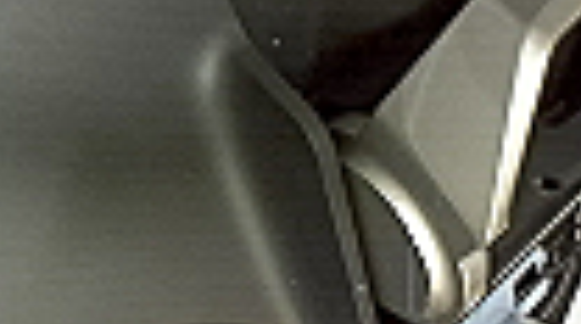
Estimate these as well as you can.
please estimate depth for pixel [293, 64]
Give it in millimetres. 298
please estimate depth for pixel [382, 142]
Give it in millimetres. 236
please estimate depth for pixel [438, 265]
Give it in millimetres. 227
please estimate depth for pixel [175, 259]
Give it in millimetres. 253
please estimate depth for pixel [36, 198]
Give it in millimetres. 217
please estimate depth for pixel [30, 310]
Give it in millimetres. 223
